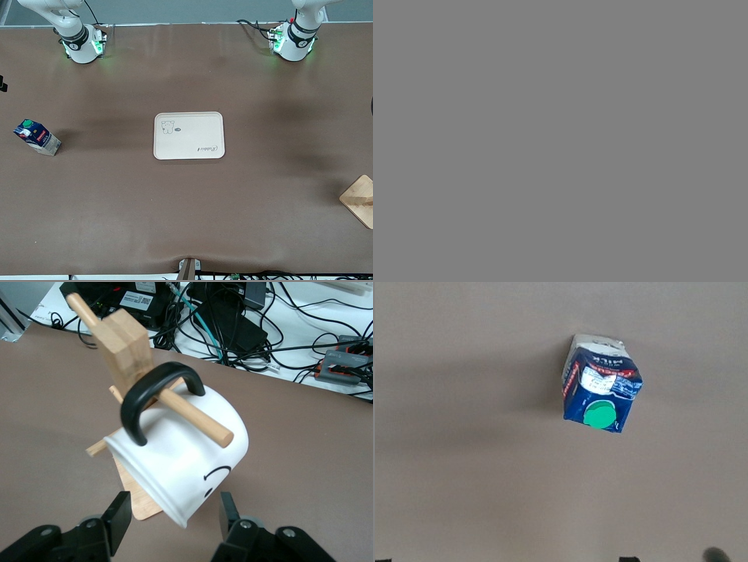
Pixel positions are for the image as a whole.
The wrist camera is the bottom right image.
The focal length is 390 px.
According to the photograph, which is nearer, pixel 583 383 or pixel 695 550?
pixel 583 383

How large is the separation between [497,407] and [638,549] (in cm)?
36.1

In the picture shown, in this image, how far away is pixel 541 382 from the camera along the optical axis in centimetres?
59.7

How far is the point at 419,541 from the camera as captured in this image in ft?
2.22

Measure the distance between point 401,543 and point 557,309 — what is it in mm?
495

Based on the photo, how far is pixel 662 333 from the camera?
1.914 ft

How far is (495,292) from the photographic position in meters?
0.55

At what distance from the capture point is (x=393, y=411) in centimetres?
59.8

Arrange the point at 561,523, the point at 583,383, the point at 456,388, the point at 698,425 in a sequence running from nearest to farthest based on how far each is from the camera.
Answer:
the point at 583,383 → the point at 456,388 → the point at 698,425 → the point at 561,523

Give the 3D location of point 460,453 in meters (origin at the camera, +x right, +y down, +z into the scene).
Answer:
(-0.167, 0.052, 0.627)

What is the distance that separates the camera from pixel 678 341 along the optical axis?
58.9cm

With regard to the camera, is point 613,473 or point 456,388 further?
point 613,473

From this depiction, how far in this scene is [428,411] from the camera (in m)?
0.60

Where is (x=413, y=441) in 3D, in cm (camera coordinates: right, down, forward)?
(-24.5, 3.2, 61.6)

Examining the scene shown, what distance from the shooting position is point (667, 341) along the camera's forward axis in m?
0.59

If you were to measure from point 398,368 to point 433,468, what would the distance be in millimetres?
174

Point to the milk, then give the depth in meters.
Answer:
(601, 389), 0.398 meters

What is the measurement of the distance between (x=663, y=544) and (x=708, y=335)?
0.37 metres
